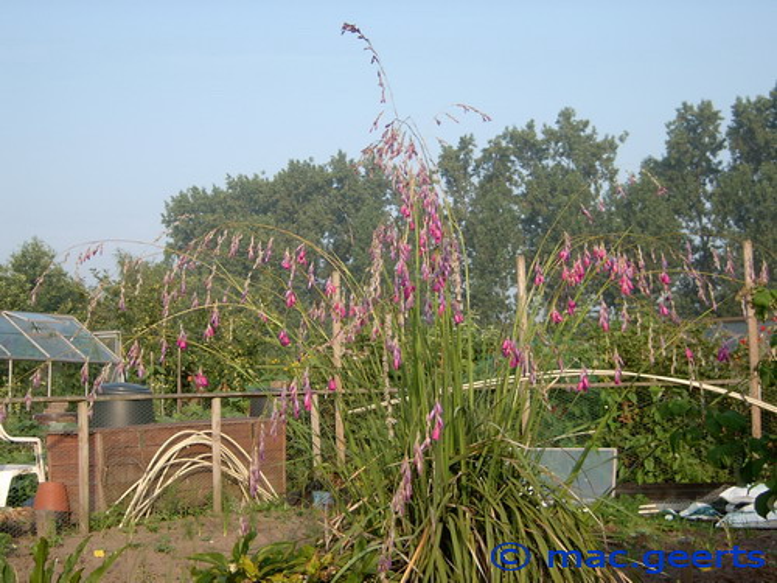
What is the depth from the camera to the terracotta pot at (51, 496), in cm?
643.8
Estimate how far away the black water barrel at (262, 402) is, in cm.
831.6
